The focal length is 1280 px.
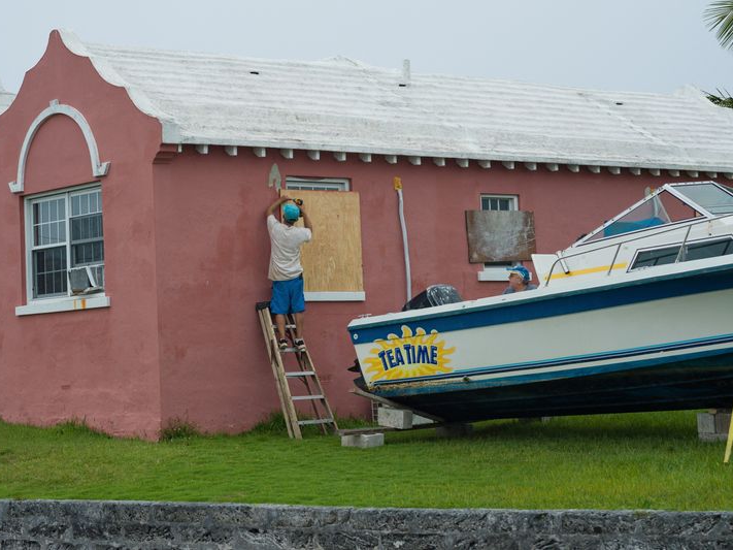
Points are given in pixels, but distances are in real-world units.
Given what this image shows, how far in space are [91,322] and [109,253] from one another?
0.97m

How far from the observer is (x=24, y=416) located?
699 inches

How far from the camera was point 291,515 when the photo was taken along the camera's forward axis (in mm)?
9494

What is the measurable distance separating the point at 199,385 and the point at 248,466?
10.5 feet

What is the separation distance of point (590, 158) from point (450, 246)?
8.41 feet

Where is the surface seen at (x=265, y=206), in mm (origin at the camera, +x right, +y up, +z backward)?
(-1314, 885, -16598)

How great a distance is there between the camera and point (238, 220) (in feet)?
53.9

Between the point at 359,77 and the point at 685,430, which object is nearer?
the point at 685,430

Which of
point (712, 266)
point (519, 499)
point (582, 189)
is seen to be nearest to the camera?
point (519, 499)

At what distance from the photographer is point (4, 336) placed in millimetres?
18187

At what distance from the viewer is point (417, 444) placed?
48.1ft

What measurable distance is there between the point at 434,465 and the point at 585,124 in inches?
360

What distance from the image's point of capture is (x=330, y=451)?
1413 centimetres

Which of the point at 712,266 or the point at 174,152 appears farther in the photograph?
the point at 174,152

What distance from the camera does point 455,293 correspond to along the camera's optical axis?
14.8 metres

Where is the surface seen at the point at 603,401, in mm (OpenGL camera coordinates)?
(2481, -1327, -13345)

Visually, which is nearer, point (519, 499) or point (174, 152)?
point (519, 499)

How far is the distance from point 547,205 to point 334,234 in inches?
138

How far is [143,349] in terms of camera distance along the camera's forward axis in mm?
15914

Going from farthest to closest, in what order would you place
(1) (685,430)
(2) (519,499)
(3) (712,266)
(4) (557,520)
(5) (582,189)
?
(5) (582,189) → (1) (685,430) → (3) (712,266) → (2) (519,499) → (4) (557,520)

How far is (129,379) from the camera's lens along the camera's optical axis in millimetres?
16134

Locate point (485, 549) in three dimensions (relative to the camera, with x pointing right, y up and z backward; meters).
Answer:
(0.80, -1.85, -8.63)

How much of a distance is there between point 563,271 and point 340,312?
3.56 meters
